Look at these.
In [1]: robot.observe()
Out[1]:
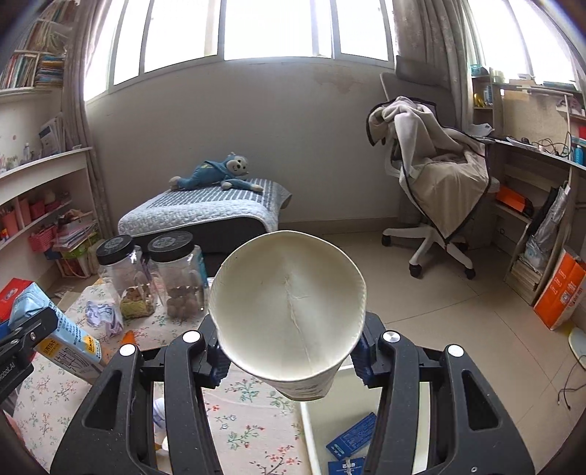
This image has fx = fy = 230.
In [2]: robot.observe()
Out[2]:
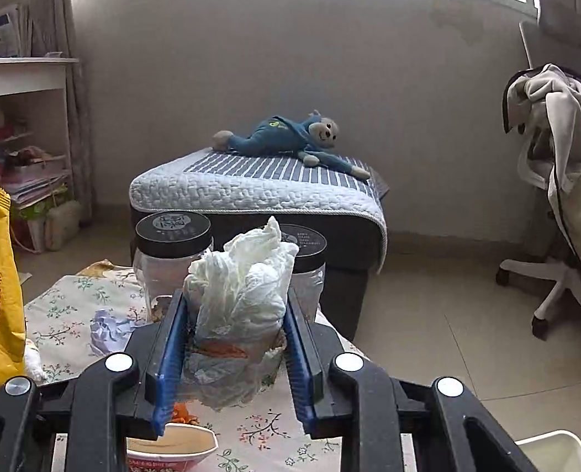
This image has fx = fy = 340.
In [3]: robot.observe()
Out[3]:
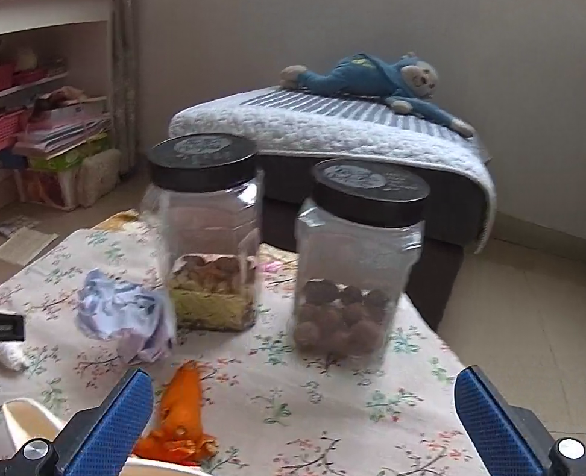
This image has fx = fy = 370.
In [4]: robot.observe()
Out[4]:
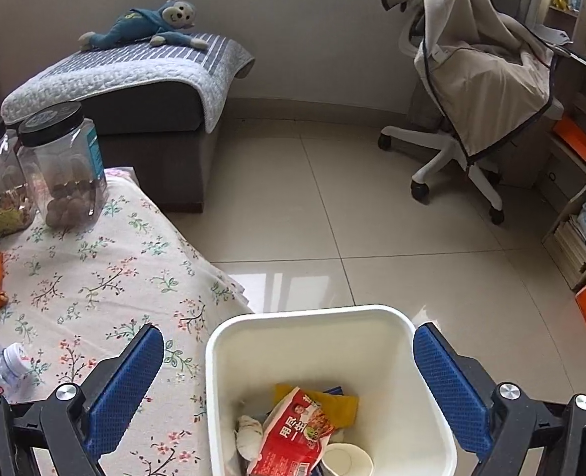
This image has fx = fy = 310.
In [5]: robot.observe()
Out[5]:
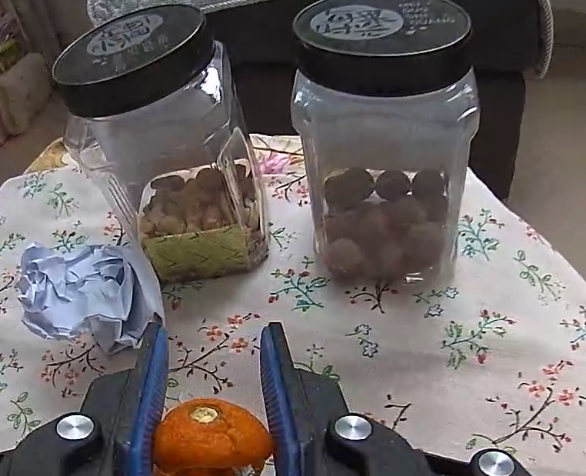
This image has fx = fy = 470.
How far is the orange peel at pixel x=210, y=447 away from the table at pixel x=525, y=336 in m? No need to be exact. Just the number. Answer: 0.23
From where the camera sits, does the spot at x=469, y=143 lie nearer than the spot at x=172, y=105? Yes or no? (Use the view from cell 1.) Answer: yes
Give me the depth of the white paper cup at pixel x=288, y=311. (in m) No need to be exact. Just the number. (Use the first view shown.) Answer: 0.08
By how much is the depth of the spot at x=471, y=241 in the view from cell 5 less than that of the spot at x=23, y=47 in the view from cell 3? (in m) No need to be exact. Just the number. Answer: 0.58
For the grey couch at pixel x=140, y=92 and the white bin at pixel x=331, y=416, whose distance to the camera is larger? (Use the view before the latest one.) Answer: grey couch
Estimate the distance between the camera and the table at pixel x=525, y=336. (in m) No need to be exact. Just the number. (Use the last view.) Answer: 0.26
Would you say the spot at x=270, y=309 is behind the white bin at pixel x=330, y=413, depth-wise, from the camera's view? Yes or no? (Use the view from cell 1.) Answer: no
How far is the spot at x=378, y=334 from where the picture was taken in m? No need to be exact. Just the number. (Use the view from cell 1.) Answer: 0.08
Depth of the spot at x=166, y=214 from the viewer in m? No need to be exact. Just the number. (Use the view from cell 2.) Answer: 0.42
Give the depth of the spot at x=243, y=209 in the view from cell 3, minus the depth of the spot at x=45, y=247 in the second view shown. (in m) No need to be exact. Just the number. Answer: -0.79
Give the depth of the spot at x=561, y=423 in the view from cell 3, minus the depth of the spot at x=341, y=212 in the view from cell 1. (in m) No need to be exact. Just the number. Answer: -0.83
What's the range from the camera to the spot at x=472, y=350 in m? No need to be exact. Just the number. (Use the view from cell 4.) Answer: 0.59
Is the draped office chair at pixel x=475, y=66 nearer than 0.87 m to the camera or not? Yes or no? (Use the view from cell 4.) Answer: yes
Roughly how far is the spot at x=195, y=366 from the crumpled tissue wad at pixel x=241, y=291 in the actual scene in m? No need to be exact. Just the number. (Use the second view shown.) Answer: 0.03
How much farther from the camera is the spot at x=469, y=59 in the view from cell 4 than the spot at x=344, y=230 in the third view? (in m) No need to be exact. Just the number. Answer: 0.33
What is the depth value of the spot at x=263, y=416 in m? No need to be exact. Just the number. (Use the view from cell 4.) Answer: 0.42
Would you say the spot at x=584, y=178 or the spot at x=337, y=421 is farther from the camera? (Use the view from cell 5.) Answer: spot at x=584, y=178
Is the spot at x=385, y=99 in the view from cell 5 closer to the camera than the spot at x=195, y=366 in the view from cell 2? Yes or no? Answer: no
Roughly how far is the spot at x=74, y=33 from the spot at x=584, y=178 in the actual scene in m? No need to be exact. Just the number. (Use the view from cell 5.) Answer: 1.31
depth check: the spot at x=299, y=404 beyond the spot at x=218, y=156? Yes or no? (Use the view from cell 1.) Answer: no
